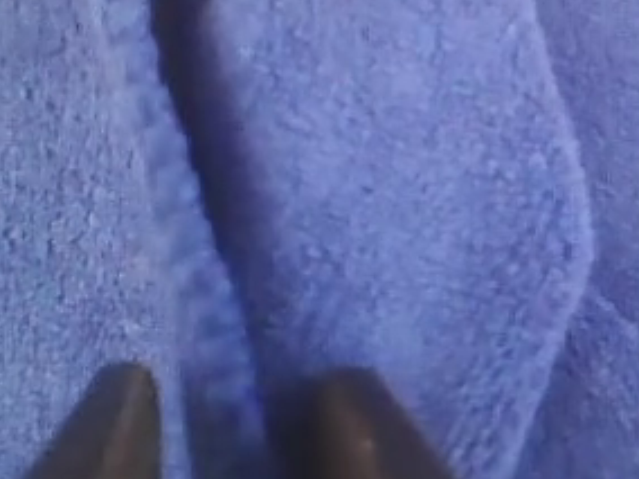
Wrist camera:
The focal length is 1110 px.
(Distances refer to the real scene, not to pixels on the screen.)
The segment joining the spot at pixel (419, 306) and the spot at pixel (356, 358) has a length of ten millimetres.
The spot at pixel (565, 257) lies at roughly one hundred thirty-six millimetres from the camera.
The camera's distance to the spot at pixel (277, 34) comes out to one hundred twenty-two millimetres.
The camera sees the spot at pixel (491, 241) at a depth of one hundred thirty-three millimetres.
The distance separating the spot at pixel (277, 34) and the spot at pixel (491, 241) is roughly thirty-five millimetres.
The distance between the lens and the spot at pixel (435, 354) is one hundred thirty millimetres.
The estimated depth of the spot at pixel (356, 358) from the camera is one hundred twenty-five millimetres.
